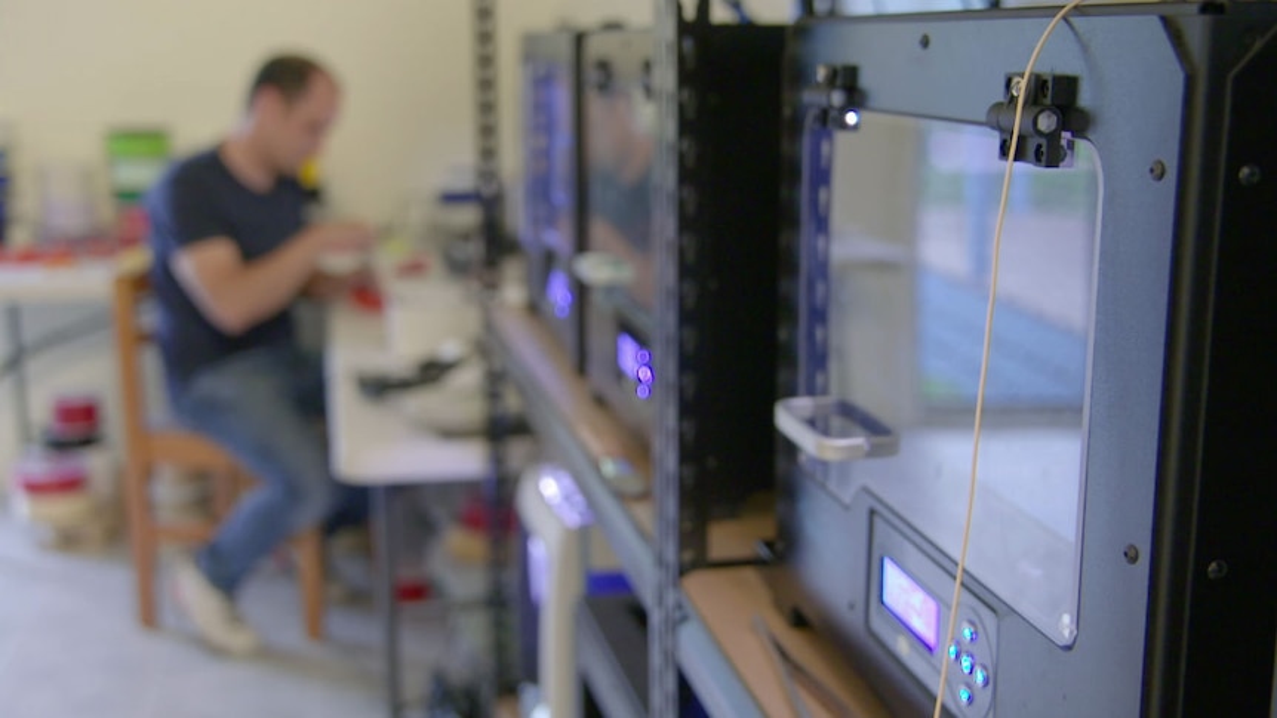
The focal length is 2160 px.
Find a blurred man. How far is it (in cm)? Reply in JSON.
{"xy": [249, 332], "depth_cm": 472.6}
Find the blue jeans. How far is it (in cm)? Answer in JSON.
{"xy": [268, 450], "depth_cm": 454.6}
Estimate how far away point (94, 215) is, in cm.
538.2
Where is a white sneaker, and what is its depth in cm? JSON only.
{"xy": [212, 612], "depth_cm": 460.8}
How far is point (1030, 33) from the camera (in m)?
2.360
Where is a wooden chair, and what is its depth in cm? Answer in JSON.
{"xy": [182, 458], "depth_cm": 472.6}
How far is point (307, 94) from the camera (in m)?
4.664
